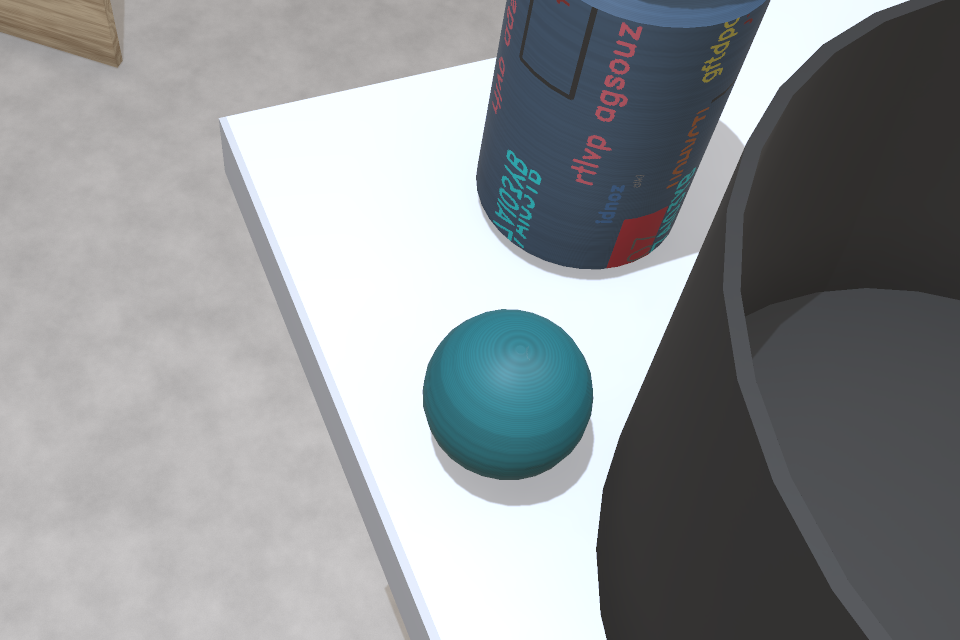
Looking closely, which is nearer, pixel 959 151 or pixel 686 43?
pixel 686 43

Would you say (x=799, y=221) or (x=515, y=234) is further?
(x=515, y=234)

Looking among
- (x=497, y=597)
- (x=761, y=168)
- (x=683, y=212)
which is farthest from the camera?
(x=683, y=212)

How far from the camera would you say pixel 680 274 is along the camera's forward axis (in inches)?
12.82

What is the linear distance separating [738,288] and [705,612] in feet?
0.199

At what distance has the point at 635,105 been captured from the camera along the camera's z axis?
259 mm

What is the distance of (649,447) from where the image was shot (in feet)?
0.731

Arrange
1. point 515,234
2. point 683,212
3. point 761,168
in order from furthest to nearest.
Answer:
point 683,212 → point 515,234 → point 761,168

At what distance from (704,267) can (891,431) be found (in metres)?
0.131

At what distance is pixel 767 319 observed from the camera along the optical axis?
31.5cm

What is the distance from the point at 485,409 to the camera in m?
0.250

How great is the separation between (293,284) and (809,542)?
188mm

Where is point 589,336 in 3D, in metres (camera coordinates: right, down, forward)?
(0.032, 0.005, 0.309)

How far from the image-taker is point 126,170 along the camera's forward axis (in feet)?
4.084

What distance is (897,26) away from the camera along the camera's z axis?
0.226m

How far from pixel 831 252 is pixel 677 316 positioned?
0.339 feet

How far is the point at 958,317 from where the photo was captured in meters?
0.324

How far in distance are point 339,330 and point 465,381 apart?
61 mm

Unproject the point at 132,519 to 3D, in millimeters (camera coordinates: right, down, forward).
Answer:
(-329, 189, 1017)

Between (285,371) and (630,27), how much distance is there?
3.029 feet

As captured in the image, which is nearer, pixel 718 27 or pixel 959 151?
pixel 718 27

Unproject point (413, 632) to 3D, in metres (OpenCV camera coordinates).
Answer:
(-0.017, 0.080, 0.276)

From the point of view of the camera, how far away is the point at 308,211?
32.2cm
